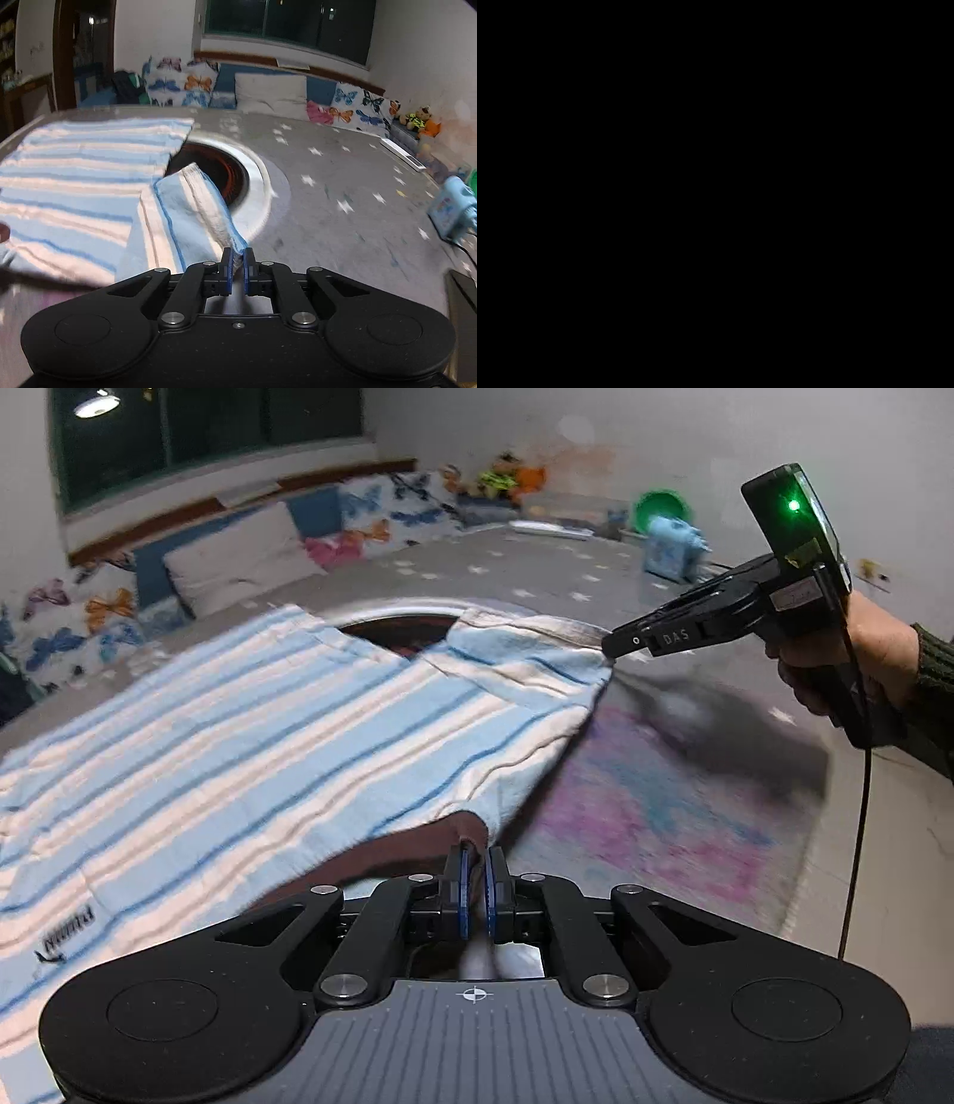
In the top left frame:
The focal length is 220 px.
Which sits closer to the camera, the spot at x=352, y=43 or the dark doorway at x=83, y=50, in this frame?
spot at x=352, y=43
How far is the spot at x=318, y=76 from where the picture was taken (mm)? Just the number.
1813
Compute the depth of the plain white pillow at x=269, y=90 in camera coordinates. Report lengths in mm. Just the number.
1601
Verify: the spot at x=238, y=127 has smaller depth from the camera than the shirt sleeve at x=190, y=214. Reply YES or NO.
NO
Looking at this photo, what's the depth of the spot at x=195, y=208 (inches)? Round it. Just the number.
8
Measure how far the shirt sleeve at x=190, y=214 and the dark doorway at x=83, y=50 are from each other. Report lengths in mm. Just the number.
4235
